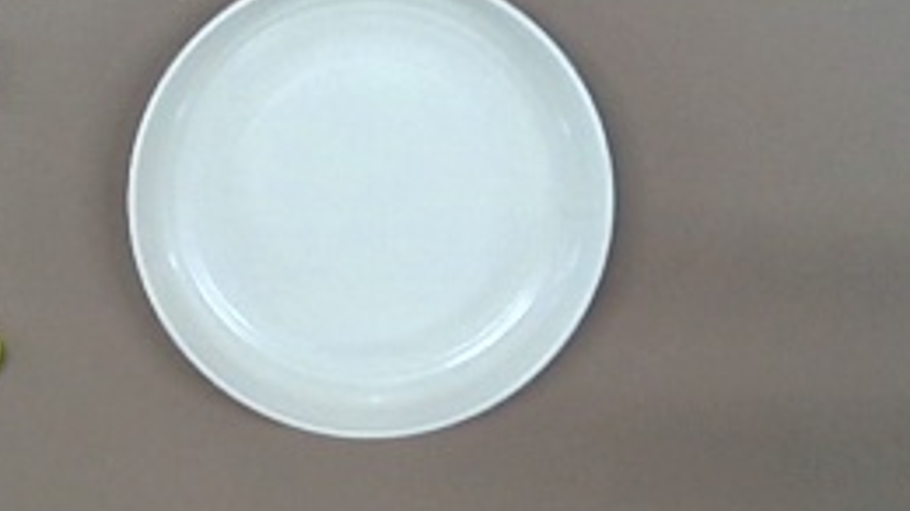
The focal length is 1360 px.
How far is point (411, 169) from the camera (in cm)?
57.4
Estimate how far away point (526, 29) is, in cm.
54.1
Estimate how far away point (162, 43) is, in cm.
56.6
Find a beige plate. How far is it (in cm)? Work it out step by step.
Location: (369, 201)
Opposite edges: (127, 201), (614, 201)
Span in pixels = 614 − 127 = 487 px
Actual span ≈ 19.9 cm
Distance from the camera = focal length × actual span / span in pixels = 1360 × 19.9 / 487 = 55.6 cm
